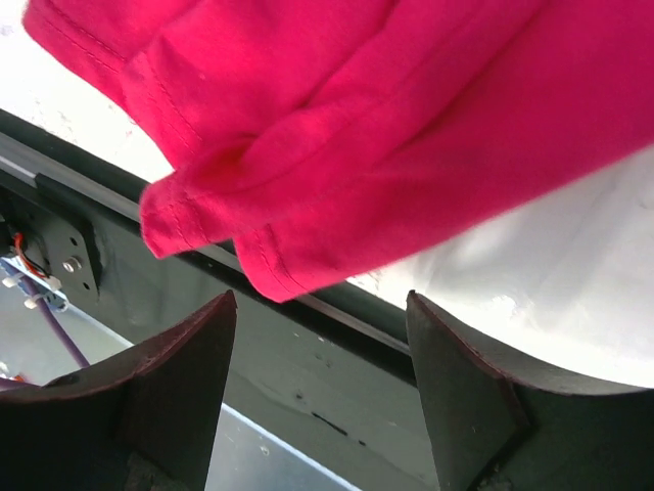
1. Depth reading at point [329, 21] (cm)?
10.6 cm
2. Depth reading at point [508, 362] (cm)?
8.3 cm
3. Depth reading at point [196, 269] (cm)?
22.1 cm
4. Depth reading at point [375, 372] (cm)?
19.5 cm
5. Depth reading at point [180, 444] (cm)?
9.3 cm
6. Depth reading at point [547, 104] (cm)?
9.5 cm
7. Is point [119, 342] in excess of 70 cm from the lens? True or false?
false
